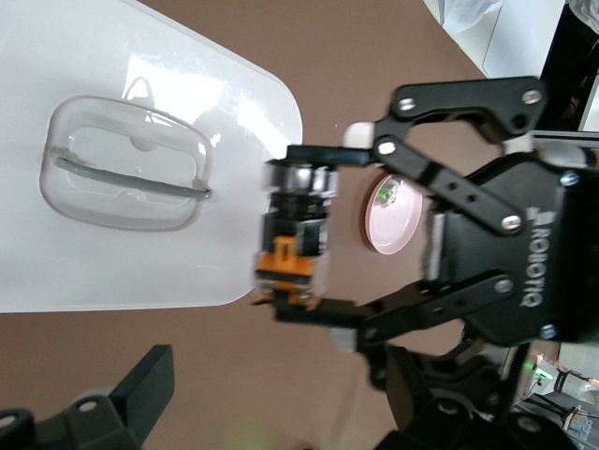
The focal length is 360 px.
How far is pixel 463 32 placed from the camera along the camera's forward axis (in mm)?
808

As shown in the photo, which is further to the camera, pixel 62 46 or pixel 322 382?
pixel 322 382

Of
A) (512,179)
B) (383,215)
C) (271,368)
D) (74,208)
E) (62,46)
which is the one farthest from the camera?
(383,215)

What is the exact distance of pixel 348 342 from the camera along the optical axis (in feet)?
0.538

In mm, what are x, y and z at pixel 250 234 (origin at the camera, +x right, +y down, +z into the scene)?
(-53, 6, 372)

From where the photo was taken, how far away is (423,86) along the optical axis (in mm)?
144

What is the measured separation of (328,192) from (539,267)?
0.291ft

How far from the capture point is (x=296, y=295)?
0.159 m

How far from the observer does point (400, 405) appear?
5.05 inches

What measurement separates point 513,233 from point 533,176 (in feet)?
0.077

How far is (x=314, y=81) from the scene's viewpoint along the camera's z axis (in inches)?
22.25

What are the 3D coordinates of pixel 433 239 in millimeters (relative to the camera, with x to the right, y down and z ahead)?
(54, 4, 148)

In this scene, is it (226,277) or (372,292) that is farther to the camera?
(372,292)

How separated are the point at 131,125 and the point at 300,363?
1.862ft

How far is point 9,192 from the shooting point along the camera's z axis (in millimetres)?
236

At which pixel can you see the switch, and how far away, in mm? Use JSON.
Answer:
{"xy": [292, 247], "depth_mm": 152}

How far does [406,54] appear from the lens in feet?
2.276

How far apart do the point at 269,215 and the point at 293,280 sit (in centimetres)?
3.0
